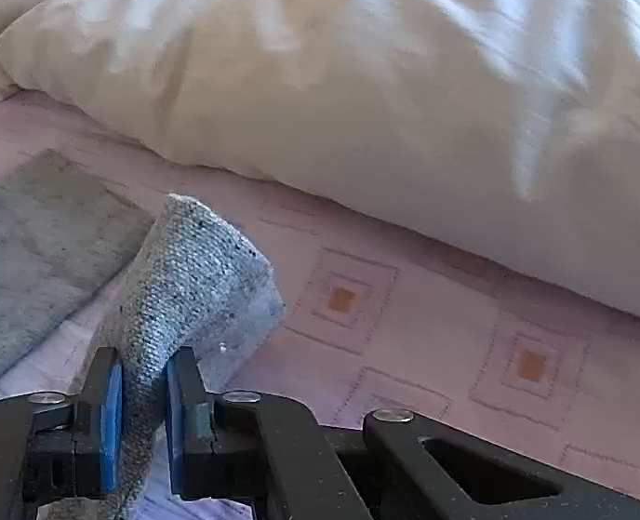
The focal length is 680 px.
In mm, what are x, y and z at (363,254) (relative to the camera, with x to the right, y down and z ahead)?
(17, -2, 277)

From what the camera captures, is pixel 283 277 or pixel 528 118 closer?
pixel 528 118

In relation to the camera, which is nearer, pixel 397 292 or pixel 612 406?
pixel 612 406

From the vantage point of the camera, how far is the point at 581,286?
0.753ft

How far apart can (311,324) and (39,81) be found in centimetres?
25.8

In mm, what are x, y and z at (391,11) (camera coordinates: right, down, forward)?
(31, -97, 263)

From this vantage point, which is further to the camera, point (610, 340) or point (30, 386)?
point (30, 386)

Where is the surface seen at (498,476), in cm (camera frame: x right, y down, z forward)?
(2.3, 2.7, 8.3)

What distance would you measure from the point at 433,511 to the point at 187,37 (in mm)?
300

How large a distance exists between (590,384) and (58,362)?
0.687 feet

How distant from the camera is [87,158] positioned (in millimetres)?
373

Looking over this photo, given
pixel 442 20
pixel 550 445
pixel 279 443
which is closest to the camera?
pixel 279 443

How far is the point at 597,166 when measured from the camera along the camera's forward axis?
0.214 metres

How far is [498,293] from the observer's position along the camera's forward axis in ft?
0.831

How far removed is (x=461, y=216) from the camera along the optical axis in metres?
0.242

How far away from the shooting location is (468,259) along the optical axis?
26.4cm

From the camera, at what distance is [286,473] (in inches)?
3.07

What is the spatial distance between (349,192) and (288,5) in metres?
0.098

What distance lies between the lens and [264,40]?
0.950ft

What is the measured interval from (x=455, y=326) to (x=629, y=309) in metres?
0.064

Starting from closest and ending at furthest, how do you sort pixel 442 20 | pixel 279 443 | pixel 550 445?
pixel 279 443
pixel 550 445
pixel 442 20

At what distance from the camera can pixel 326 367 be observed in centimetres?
25.2

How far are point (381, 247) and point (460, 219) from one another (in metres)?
0.043
